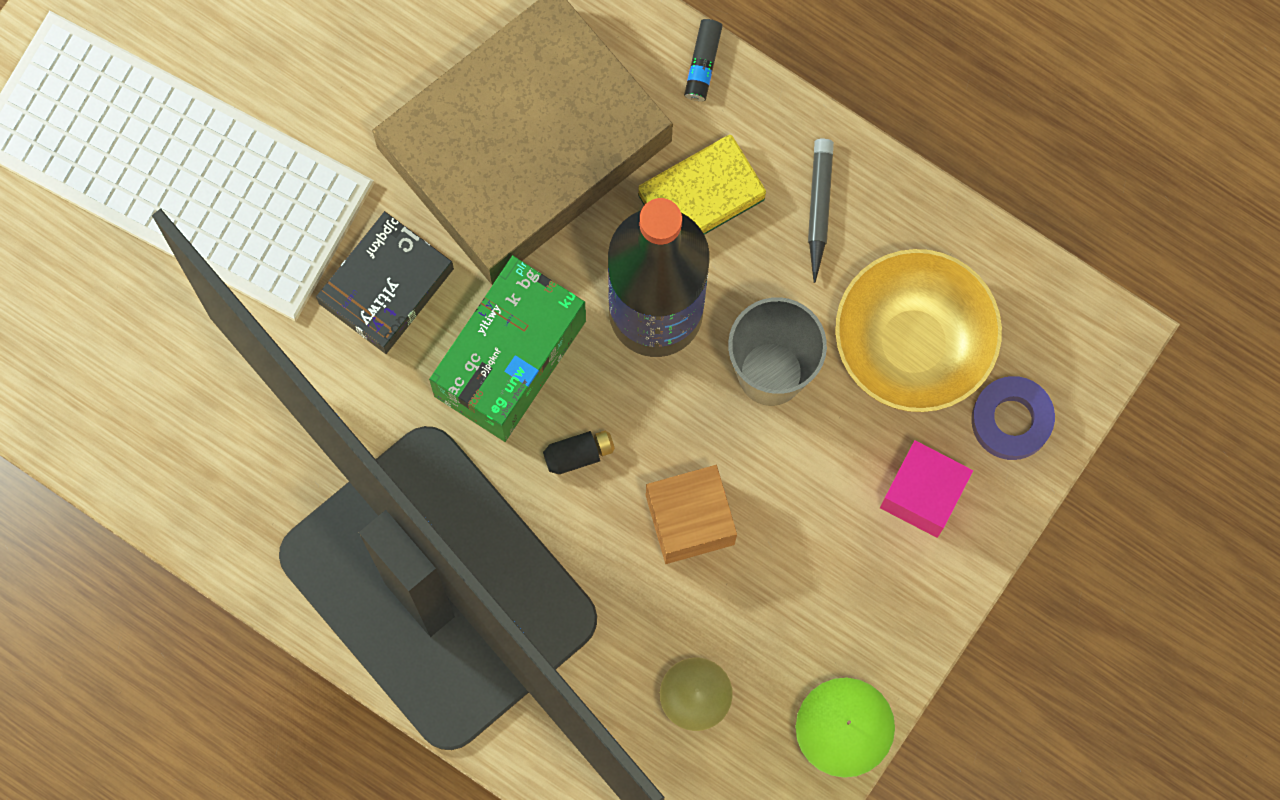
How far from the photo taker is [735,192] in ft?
8.540

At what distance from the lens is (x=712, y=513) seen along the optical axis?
8.269ft

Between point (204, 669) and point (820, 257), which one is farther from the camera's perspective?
point (204, 669)

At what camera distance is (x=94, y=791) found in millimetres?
3336

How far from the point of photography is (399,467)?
2574mm

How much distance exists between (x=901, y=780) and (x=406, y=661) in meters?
0.937

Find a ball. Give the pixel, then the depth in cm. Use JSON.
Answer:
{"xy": [696, 694], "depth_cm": 249.4}

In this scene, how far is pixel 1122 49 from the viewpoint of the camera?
137.63 inches

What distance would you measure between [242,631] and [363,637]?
846 mm

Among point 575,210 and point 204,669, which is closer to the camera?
point 575,210

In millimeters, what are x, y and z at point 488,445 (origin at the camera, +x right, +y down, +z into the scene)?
(-121, 36, 2588)

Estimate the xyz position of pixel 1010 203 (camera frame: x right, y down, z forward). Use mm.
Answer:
(395, -209, 3462)

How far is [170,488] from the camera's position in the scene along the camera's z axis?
8.462ft

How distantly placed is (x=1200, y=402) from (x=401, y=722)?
119.8cm

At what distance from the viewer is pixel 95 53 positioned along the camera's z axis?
2.630 meters

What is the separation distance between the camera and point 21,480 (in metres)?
3.398

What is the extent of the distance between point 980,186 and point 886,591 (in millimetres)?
990
